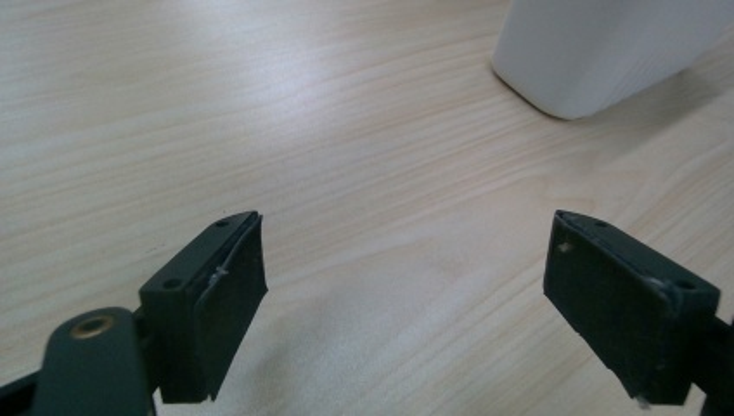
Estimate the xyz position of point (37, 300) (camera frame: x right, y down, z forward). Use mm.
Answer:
(-113, 32, 127)

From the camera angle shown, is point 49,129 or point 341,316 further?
point 49,129

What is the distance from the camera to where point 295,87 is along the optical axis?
0.203 metres

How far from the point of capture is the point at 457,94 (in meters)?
0.214

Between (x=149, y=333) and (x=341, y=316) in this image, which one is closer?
(x=149, y=333)

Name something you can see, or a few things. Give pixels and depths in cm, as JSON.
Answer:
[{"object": "holder", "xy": [596, 52], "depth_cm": 17.4}]

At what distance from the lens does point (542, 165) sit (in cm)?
18.8

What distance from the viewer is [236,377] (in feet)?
0.394

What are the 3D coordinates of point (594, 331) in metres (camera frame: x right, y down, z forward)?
(0.048, 0.026, 0.079)

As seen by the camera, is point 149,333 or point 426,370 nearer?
point 149,333

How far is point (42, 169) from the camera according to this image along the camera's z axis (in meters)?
0.158

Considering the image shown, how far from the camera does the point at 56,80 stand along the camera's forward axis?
18.8 cm

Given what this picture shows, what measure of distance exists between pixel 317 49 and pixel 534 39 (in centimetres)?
12.1

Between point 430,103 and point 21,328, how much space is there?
0.642 ft

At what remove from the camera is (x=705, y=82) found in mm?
247

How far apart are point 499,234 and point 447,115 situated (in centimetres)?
7.5

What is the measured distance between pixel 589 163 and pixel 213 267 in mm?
190

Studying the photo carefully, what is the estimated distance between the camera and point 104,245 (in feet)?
0.462
